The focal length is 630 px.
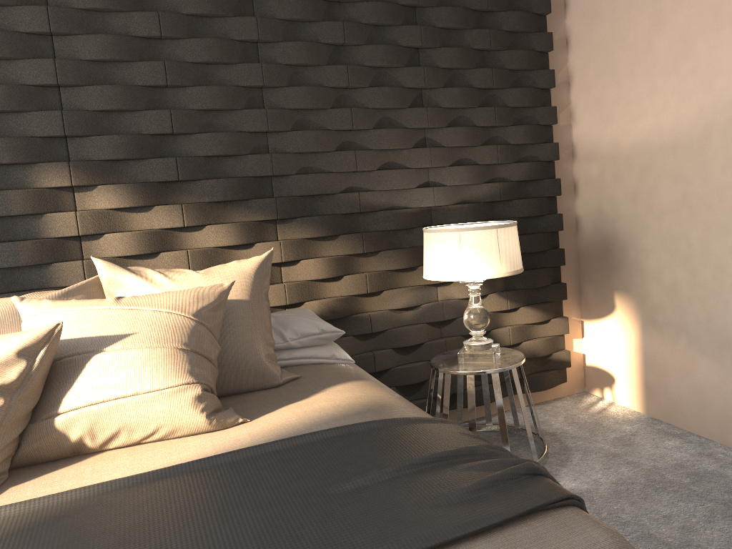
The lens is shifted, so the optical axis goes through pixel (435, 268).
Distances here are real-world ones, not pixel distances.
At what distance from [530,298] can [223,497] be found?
243 cm

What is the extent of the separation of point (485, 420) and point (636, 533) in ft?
3.83

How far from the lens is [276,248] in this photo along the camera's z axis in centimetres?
288

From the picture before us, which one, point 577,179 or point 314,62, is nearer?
point 314,62

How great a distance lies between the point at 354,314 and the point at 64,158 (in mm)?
1404

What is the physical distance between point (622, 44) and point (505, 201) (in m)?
0.99

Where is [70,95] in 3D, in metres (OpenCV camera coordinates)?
(-1.46, -0.69, 2.53)

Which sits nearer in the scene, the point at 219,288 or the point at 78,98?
the point at 219,288

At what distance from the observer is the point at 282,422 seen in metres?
1.83

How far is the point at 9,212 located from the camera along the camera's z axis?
7.96 feet

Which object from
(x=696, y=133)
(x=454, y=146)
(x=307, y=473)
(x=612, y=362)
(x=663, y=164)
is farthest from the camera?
(x=612, y=362)

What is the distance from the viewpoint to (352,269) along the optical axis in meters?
3.08

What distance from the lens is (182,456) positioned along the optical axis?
1643 millimetres

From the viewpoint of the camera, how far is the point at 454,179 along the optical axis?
3267 mm

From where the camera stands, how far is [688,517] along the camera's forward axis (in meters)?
2.32

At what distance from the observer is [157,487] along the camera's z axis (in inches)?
55.8

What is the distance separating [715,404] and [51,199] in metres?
3.01

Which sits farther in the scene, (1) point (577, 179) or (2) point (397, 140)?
(1) point (577, 179)

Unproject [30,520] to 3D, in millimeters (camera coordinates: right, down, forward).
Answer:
(-841, 525, 1306)

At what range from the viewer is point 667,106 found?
2987 mm

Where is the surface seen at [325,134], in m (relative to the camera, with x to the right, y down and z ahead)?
(-0.51, -0.63, 2.95)

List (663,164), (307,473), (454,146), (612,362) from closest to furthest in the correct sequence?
1. (307,473)
2. (663,164)
3. (454,146)
4. (612,362)

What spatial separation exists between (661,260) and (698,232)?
11.0 inches
